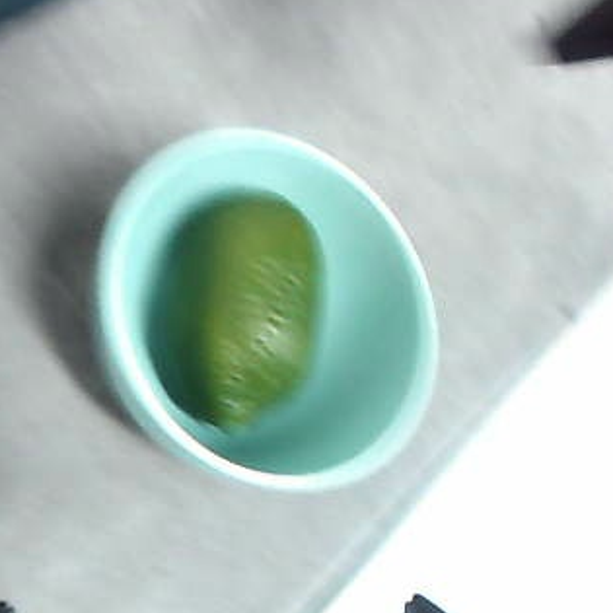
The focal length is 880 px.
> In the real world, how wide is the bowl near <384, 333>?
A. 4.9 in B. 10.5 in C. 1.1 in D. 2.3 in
A. 4.9 in
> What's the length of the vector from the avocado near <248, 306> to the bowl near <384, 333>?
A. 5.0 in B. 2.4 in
B. 2.4 in
